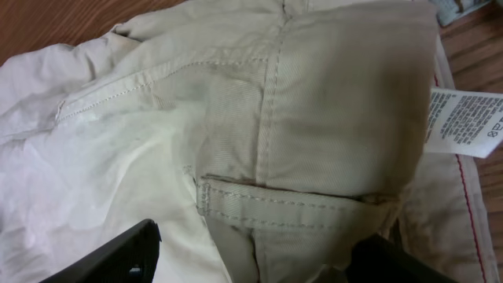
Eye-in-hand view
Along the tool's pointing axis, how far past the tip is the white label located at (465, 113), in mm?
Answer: 47 millimeters ahead.
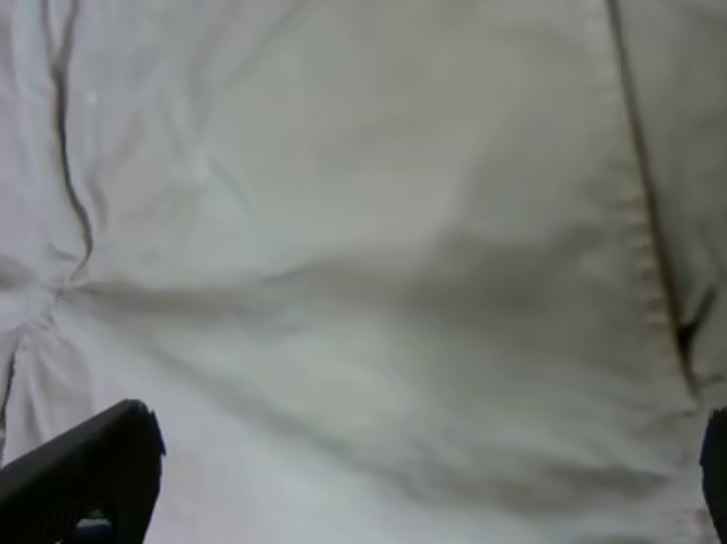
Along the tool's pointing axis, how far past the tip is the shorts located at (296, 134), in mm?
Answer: 132 millimeters ahead.
